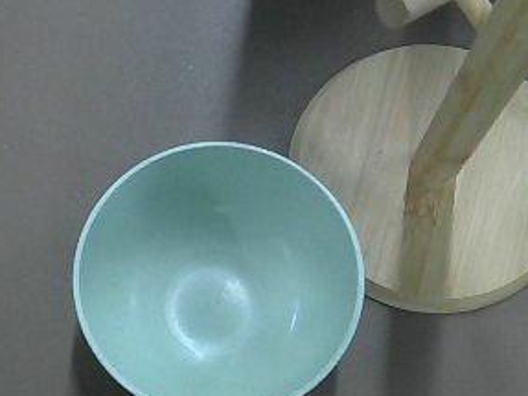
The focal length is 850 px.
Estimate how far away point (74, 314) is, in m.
0.452
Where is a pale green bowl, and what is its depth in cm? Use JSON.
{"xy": [216, 282], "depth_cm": 44.3}
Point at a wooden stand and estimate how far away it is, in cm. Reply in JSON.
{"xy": [462, 177], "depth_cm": 45.0}
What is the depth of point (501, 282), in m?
0.435
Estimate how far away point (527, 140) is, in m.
0.454
